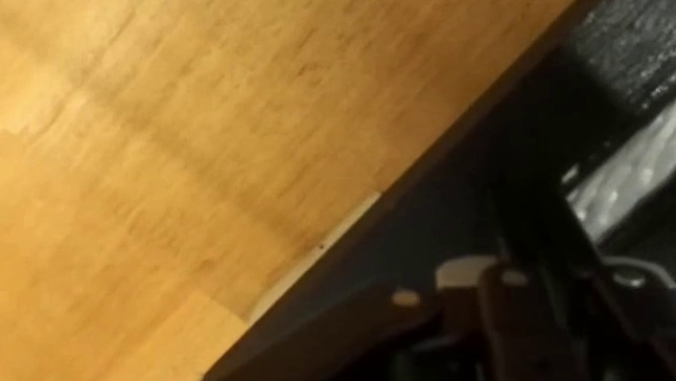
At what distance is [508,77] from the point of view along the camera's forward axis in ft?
0.553

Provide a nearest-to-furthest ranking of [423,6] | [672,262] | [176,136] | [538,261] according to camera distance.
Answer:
[538,261] → [672,262] → [423,6] → [176,136]

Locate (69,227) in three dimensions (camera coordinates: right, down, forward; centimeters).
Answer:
(-8.4, 1.2, 25.0)

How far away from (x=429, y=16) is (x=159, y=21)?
76mm

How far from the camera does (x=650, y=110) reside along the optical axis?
0.517 ft

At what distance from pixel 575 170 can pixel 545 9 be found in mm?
60

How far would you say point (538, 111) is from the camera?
0.161 meters

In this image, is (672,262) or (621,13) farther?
(672,262)

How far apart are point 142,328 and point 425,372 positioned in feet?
0.539

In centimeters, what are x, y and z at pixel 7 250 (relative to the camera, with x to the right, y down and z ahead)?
(-10.6, 1.9, 25.6)

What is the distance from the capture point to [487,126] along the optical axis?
164 millimetres

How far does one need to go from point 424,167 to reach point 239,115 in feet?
0.243

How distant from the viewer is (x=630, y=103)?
0.158 m

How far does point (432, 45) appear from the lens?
213 millimetres

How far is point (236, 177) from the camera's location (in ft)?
0.776

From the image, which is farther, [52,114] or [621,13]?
[52,114]

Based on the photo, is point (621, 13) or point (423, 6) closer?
point (621, 13)

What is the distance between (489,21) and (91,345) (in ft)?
0.561

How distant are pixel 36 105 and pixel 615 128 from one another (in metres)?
0.165

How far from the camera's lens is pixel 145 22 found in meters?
0.219

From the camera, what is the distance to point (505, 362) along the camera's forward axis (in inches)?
3.81

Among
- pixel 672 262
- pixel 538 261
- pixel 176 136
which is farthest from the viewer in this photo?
pixel 176 136

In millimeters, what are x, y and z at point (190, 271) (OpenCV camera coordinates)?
(-47, 26, 252)
